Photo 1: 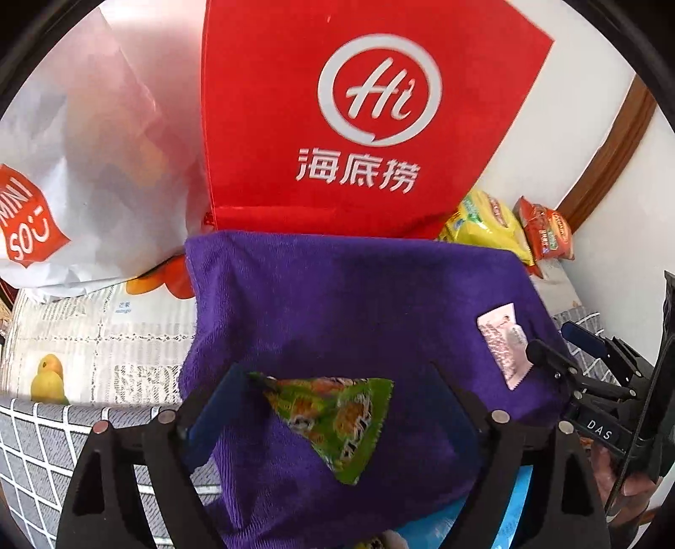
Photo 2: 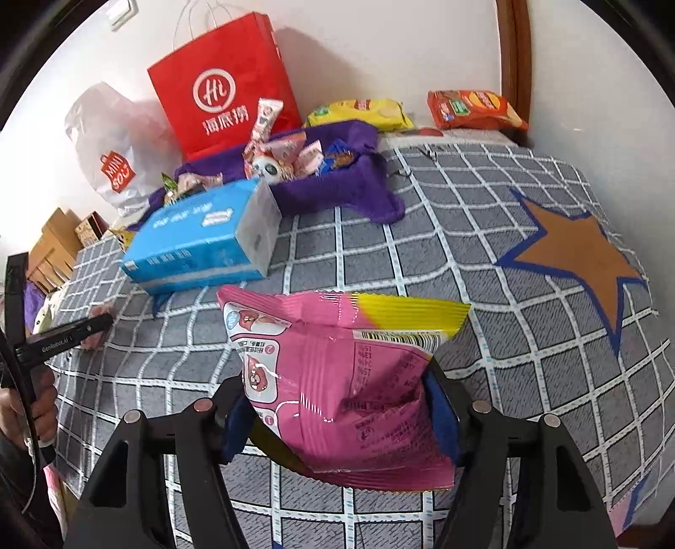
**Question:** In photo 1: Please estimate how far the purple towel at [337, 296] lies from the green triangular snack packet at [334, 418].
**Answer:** 4.2 inches

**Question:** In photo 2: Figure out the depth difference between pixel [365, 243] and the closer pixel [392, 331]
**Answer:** 4.7 inches

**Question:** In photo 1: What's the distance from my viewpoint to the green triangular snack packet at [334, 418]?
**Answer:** 4.8 inches

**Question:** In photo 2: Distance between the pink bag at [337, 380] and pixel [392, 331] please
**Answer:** 1.1 inches

